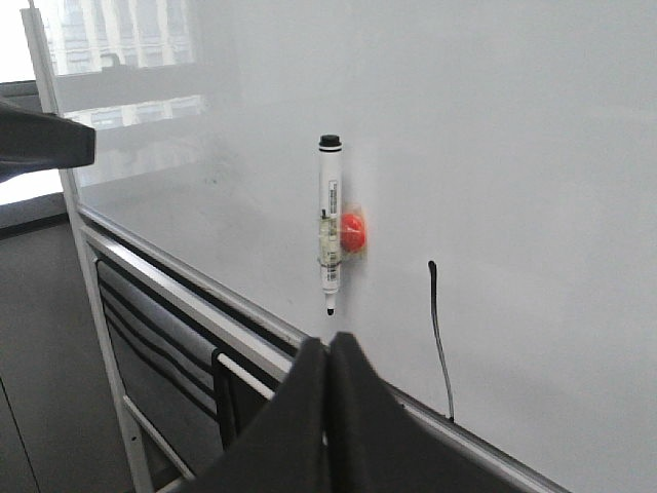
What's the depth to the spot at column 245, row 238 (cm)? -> 48.2 centimetres
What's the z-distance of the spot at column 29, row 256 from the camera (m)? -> 0.885 metres
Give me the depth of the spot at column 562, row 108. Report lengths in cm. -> 23.6 centimetres
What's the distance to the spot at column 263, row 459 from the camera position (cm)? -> 6.7 centimetres
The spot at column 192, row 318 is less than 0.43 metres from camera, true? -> no
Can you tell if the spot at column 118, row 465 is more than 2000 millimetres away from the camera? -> no
